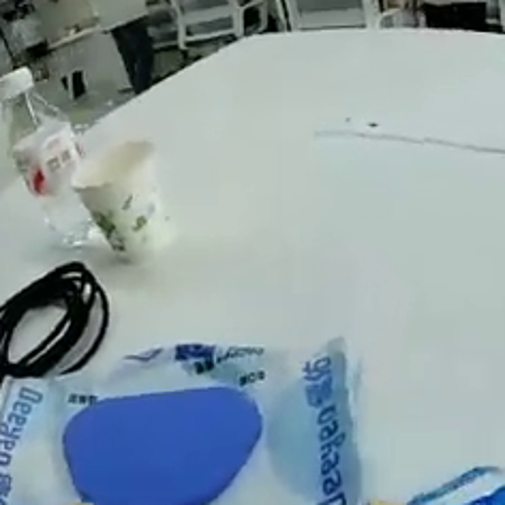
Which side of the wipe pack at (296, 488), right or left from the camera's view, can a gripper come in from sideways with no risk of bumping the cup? right
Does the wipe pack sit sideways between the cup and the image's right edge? yes
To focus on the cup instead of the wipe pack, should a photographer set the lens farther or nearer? farther
